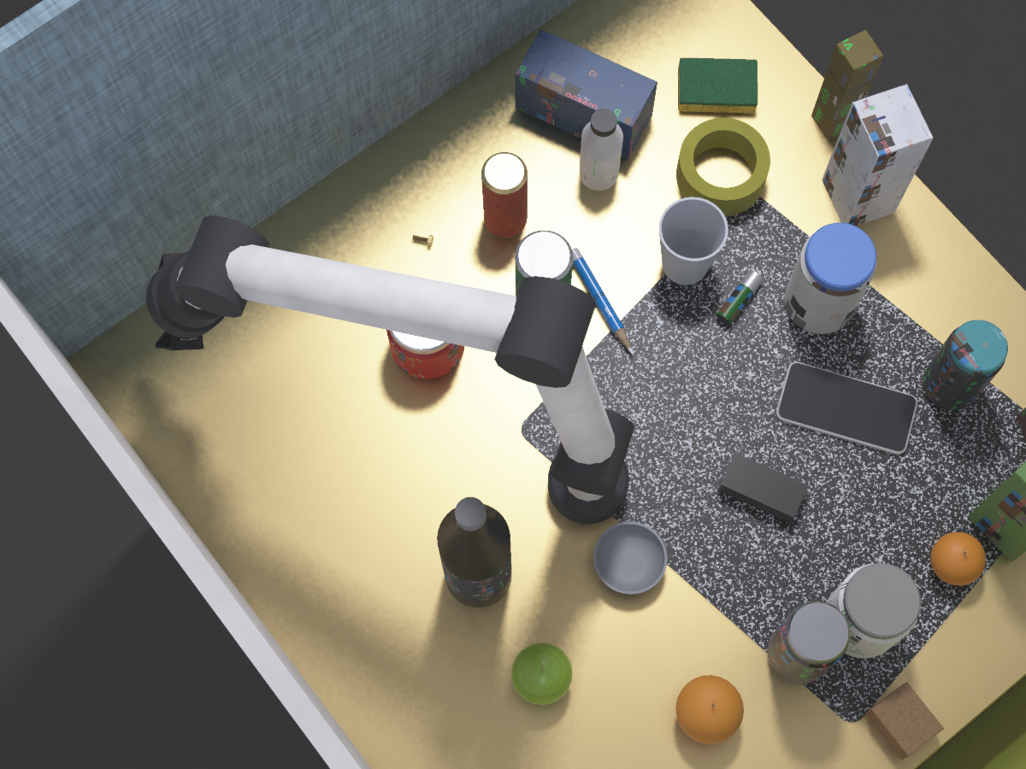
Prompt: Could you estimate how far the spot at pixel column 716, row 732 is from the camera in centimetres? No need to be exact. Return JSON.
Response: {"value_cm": 181}

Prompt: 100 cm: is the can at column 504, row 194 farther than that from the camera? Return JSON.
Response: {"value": true}

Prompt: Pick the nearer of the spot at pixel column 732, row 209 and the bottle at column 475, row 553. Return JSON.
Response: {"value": "bottle at column 475, row 553"}

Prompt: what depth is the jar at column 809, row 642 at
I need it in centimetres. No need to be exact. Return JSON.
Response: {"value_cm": 175}

